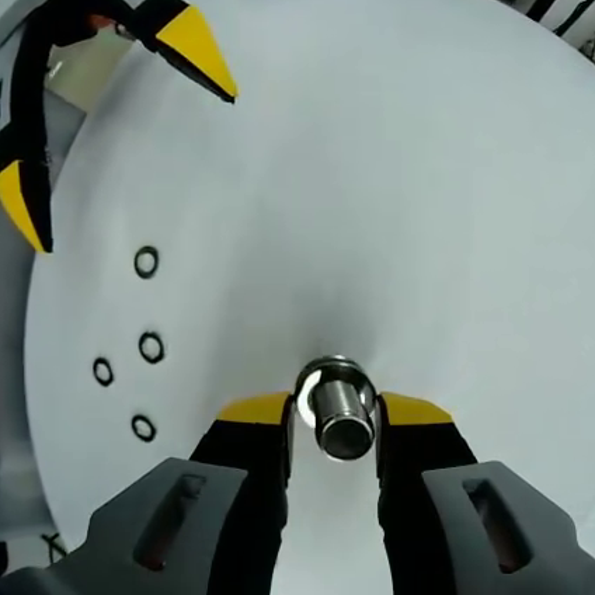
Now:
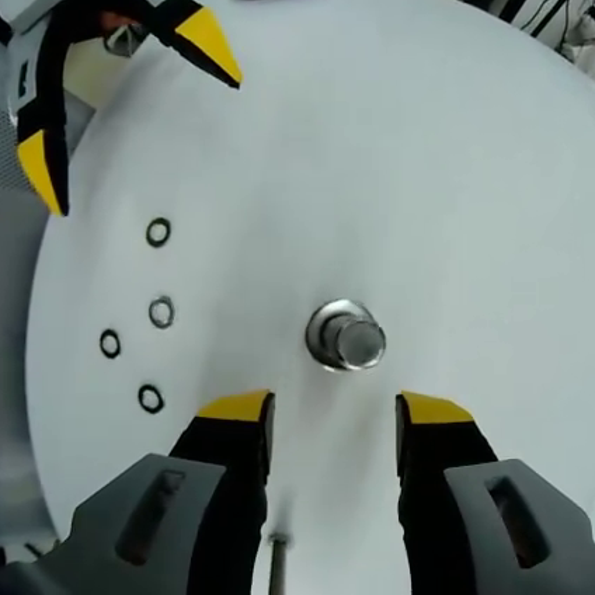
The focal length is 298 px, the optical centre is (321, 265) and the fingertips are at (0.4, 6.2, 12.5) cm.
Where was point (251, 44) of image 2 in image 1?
[254, 41]
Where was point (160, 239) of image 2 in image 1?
[148, 270]
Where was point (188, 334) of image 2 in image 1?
[180, 365]
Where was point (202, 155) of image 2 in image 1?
[194, 175]
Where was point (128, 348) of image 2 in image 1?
[120, 377]
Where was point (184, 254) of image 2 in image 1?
[174, 284]
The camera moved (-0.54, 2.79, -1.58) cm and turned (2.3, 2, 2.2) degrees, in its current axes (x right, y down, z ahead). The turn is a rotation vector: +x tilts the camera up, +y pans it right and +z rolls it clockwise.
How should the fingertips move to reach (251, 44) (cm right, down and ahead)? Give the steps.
Match in image 1: (254, 41)
Lens distortion: too large to triangulate
Estimated depth ~ 19.4 cm
Right of the camera ~ -5.8 cm
Down from the camera ~ -18.6 cm
From the fingertips = (right, down, depth) - fingertips = (-5.8, -18.6, 19.4) - (0.4, 6.2, 12.5) = (-6.2, -24.8, 6.9) cm
Between the fingers? no
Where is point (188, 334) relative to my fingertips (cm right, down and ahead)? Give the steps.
Match in image 1: (180, 365)
Lens distortion: too large to triangulate
Estimated depth ~ 15.3 cm
Right of the camera ~ -7.5 cm
Down from the camera ~ 3.9 cm
From the fingertips = (right, down, depth) - fingertips = (-7.5, 3.9, 15.3) - (0.4, 6.2, 12.5) = (-7.9, -2.3, 2.8) cm
Between the fingers? no
